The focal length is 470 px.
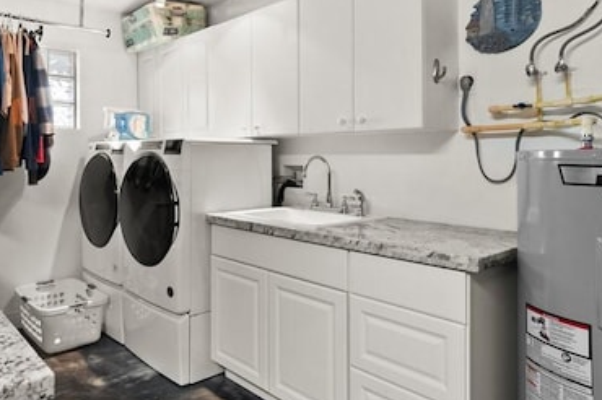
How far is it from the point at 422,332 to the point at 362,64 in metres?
1.28

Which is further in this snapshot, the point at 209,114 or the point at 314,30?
the point at 209,114

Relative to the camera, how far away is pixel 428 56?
2.23 meters

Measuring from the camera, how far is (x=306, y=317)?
220 cm

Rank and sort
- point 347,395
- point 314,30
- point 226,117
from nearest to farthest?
point 347,395
point 314,30
point 226,117

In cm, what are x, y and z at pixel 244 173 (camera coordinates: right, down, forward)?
(-36, -17, 289)

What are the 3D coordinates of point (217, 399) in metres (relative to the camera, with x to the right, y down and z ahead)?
(-0.45, 1.03, 2.52)

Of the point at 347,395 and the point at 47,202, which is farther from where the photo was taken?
the point at 47,202

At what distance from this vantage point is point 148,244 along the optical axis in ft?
9.03

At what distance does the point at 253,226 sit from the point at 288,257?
262 mm

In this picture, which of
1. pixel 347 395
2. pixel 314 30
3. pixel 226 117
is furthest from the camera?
pixel 226 117

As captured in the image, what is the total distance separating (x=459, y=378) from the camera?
5.74ft

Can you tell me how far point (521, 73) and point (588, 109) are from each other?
309mm

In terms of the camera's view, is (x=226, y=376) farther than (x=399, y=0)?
Yes

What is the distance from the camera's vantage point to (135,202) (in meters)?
2.84

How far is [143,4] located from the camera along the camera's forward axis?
3.56m

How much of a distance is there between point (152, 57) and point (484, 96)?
2.58 meters

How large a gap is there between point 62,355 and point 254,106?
1.99 m

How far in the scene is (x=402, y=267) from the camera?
1.86 m

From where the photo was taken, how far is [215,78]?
317cm

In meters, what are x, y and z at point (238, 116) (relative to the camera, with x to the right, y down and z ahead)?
(-0.42, -0.55, 3.04)

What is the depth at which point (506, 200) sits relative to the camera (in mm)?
2292

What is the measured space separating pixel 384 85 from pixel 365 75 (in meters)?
0.13
